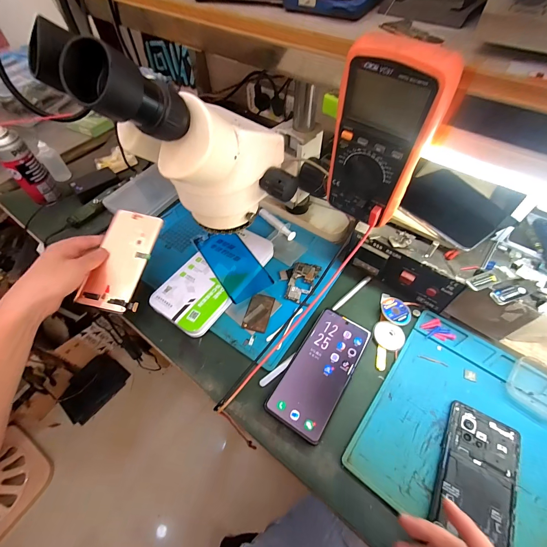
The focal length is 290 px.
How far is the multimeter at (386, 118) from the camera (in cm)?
28.5
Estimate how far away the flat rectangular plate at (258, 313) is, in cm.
43.3
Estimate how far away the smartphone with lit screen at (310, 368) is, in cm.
38.2
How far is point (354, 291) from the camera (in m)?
0.451
